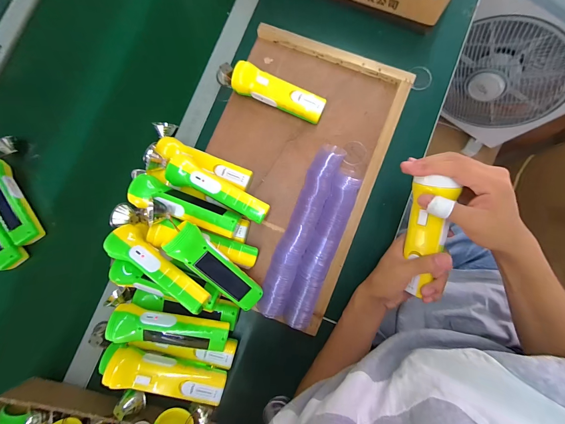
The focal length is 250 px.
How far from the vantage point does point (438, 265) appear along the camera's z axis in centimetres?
30.1

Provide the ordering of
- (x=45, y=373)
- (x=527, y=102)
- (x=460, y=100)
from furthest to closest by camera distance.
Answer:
(x=460, y=100)
(x=527, y=102)
(x=45, y=373)

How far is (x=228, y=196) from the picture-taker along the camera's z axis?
36.8cm

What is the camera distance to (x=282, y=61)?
0.47 meters

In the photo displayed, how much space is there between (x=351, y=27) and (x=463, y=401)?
2.010 feet

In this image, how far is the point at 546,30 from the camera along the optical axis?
1.692ft

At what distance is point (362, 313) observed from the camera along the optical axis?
1.206 feet

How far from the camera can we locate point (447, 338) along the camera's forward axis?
0.35 m

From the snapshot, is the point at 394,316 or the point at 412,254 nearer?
the point at 412,254

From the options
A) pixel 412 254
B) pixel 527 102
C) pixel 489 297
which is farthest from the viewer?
pixel 527 102

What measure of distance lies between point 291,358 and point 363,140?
0.41 metres

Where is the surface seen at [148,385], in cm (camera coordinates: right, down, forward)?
(-18.4, 23.9, 34.6)

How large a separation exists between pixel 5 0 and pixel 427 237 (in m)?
0.91

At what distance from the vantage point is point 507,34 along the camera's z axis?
56.4 cm

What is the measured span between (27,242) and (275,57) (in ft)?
1.80

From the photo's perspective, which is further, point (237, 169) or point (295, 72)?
point (295, 72)

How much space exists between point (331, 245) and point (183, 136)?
1.076 feet

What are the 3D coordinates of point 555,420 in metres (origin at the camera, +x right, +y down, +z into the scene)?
(0.205, 0.157, 0.189)

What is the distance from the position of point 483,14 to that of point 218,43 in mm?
582

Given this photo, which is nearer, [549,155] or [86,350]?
[86,350]

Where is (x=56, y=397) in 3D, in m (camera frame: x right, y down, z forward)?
(-0.373, 0.306, 0.415)

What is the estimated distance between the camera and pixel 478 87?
2.175 feet

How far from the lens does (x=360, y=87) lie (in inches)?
18.11
